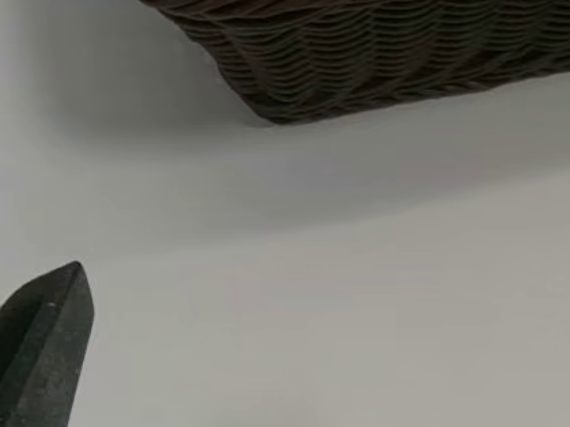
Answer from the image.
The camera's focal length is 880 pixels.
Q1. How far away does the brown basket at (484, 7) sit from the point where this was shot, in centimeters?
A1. 29.5 centimeters.

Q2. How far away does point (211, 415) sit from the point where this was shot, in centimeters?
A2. 28.5 centimeters.

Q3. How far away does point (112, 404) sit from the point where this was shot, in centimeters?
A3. 29.1 centimeters.

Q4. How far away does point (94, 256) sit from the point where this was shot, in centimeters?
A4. 32.6 centimeters.

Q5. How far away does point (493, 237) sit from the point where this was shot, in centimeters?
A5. 31.2 centimeters.

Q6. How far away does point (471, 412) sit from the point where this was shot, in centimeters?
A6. 27.5 centimeters.

